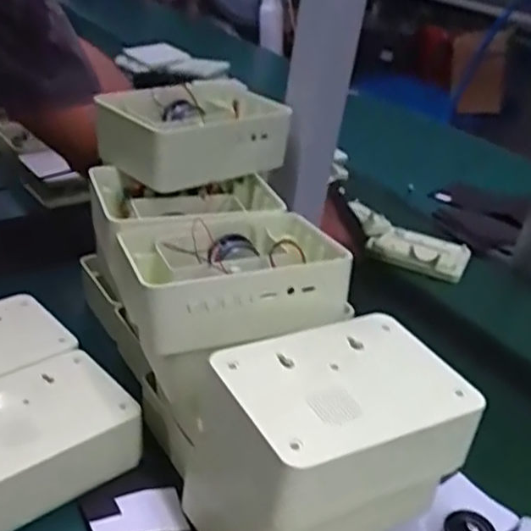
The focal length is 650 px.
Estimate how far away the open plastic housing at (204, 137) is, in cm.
57.0
